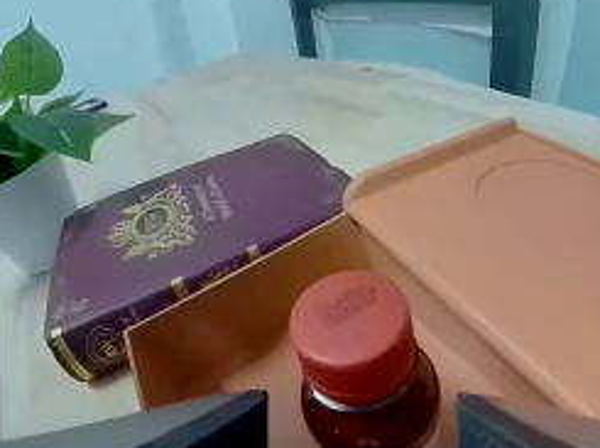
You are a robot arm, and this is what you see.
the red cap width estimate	0.028 m.
